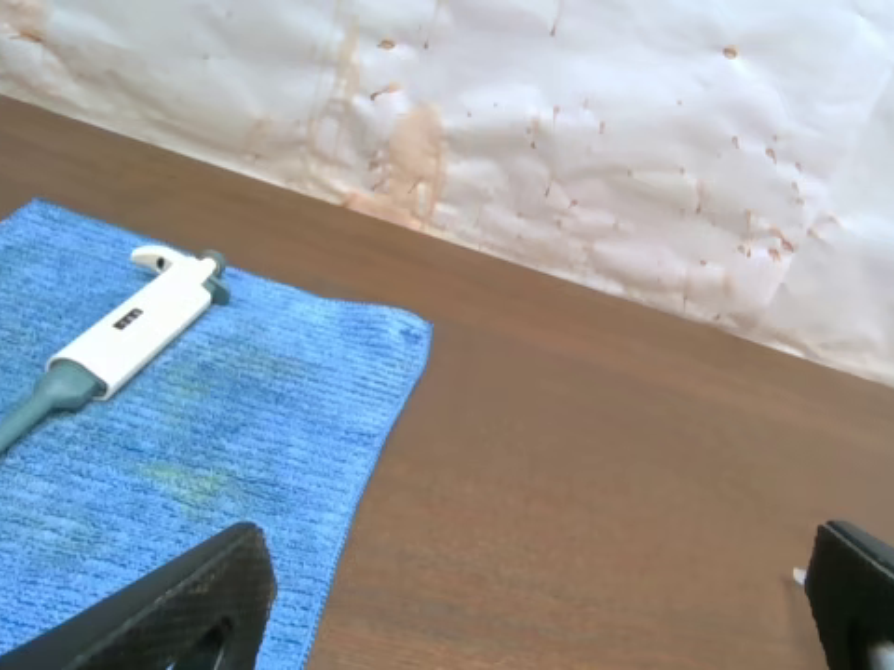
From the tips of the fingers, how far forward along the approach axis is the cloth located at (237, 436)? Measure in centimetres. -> 17.5 cm.
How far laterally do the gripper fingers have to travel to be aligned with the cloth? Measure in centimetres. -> Left: 16.1 cm.
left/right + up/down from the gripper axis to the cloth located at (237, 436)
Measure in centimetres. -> Left: 16.1 cm and down: 11.0 cm.
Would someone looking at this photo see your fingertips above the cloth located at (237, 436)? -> No.
